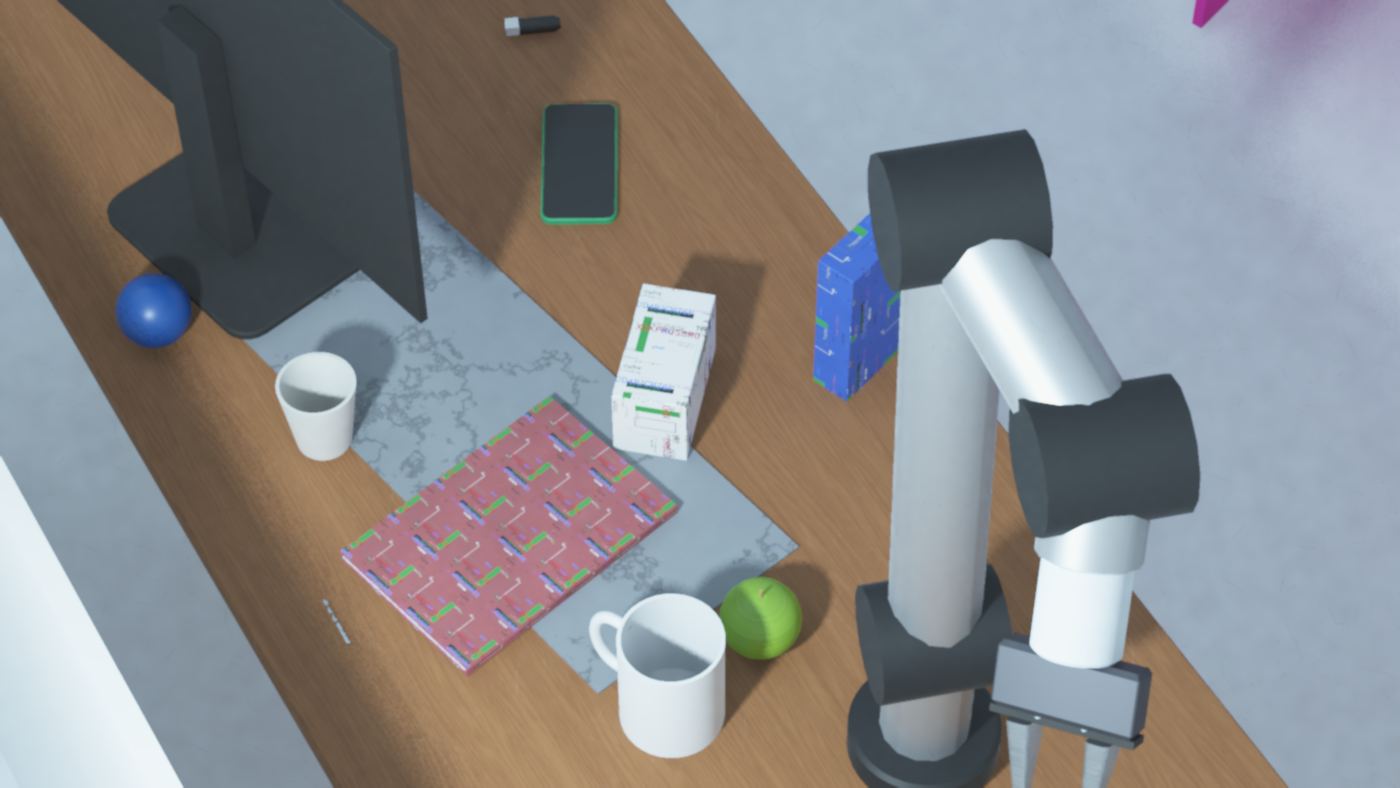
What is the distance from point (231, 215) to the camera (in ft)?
9.43

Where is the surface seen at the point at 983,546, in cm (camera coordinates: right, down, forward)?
(21.0, 11.3, 237.7)

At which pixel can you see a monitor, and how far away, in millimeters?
[291,131], 2710 millimeters

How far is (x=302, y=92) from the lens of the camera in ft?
8.68

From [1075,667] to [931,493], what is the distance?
21.3 centimetres

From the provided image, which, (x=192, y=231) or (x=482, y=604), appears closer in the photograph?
(x=482, y=604)

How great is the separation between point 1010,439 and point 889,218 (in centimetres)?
17.3

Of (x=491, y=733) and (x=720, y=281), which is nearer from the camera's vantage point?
(x=491, y=733)

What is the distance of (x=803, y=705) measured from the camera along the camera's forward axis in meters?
2.64

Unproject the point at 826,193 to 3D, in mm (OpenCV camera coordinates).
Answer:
(152, -242, 3861)

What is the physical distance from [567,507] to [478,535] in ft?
0.26

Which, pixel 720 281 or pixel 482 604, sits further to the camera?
pixel 720 281

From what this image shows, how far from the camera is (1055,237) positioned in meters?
3.82

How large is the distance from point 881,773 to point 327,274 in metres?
0.72

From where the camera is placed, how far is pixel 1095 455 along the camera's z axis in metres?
2.07

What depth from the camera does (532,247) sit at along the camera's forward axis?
2940mm

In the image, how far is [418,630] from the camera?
2.68 meters

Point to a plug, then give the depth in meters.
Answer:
(532, 25), 3.092 meters

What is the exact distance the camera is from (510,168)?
9.839 feet
